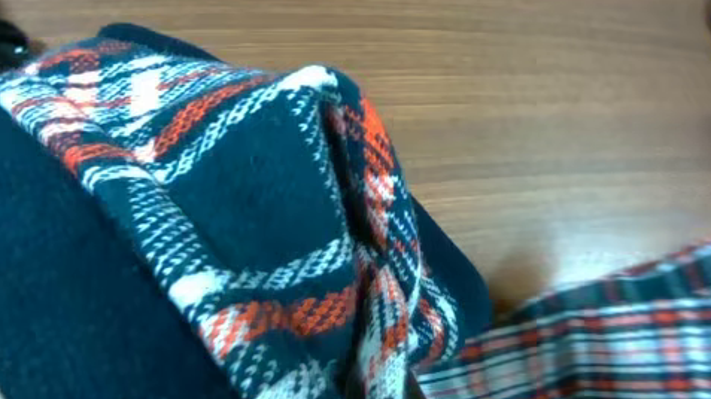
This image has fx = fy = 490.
Distance of the spot at (638,148) relative to the spot at (589,3), in centimeters? 14.9 cm
Distance of the spot at (661,168) relative to the spot at (267,15), in centimeters? 36.4 cm
Distance of the spot at (416,97) relative to the spot at (356,34), in centimeters? 7.1 cm
